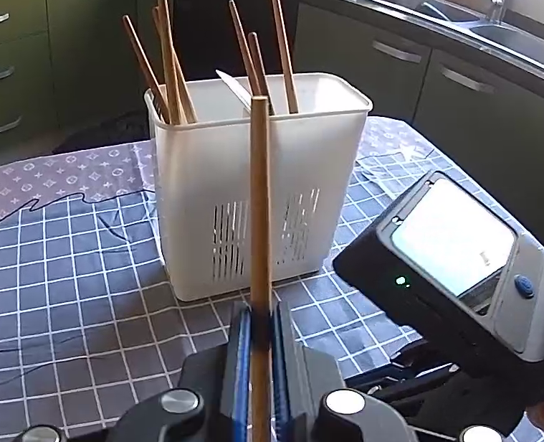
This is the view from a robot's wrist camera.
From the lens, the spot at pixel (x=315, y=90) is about 0.324 meters away.
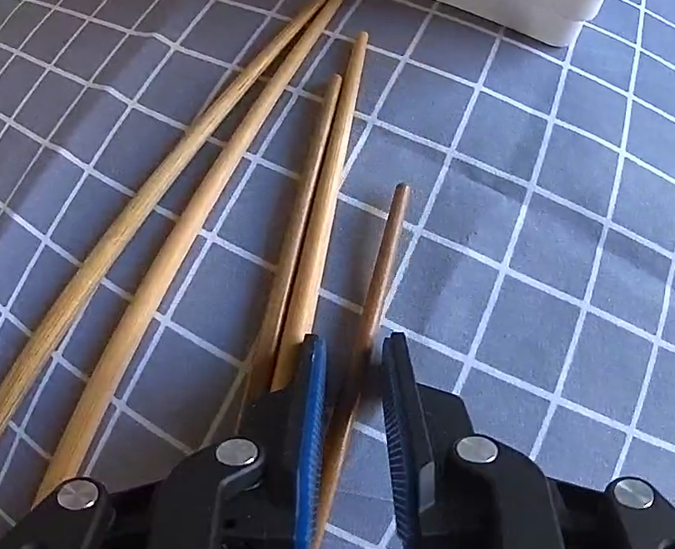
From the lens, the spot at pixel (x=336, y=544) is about 0.118 meters away.
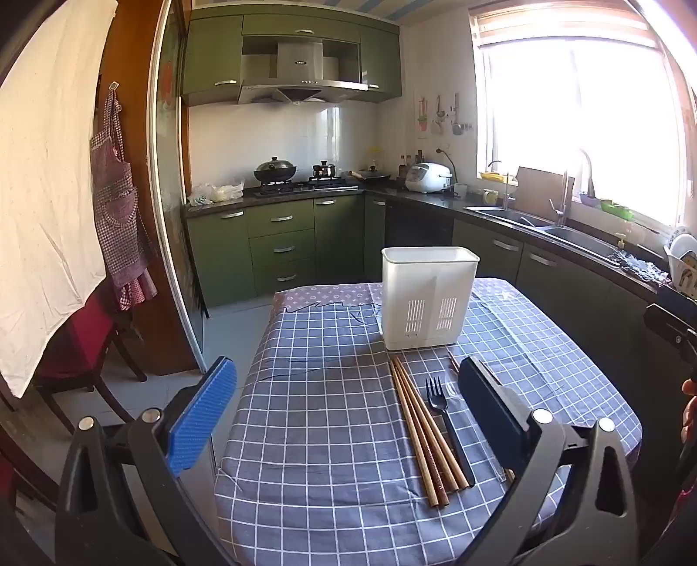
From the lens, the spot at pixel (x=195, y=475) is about 0.741 meters away.
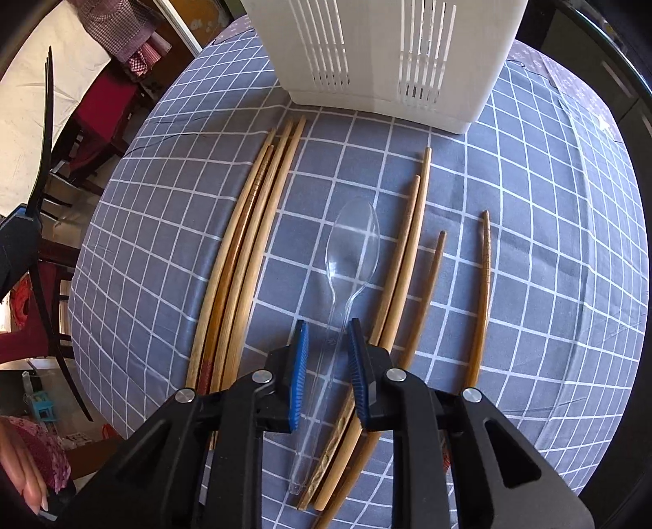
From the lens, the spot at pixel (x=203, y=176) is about 0.164 meters away.
